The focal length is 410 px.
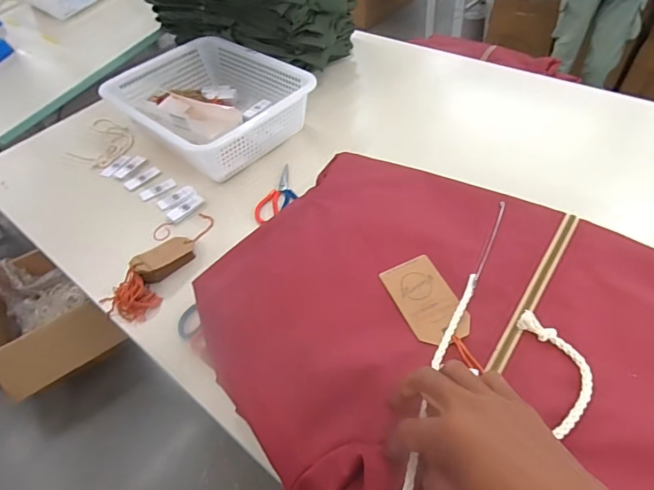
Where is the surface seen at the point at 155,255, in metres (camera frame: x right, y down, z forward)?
(-0.319, 0.019, 0.774)

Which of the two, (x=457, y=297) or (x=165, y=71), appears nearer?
(x=457, y=297)

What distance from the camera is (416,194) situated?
512 millimetres

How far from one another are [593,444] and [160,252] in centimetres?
70.7

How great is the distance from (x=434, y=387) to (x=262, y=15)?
1.033 m

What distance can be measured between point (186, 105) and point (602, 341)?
1.003m

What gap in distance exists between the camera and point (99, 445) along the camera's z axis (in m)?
1.451

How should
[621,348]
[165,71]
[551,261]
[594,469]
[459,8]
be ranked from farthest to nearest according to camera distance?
[459,8] > [165,71] > [551,261] > [621,348] > [594,469]

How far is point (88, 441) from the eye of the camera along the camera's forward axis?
4.716 feet

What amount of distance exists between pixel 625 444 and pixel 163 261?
0.712 metres

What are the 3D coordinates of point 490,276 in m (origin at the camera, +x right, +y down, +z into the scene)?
(0.171, 0.033, 0.435)

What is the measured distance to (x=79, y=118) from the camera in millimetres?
1142

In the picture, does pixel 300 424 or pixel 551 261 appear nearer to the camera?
pixel 300 424

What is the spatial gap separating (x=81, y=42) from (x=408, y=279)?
181.1cm

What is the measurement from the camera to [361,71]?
4.369 ft

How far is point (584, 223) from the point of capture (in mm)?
456

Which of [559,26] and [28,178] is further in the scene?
[559,26]

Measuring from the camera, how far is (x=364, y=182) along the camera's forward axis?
0.525 meters

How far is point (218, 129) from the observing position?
0.948 m

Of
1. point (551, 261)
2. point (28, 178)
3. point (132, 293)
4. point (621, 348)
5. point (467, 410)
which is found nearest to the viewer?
point (467, 410)

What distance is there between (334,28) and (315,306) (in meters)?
1.024

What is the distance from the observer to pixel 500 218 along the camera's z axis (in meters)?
0.479

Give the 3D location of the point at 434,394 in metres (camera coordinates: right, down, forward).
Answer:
(0.079, 0.110, 0.305)
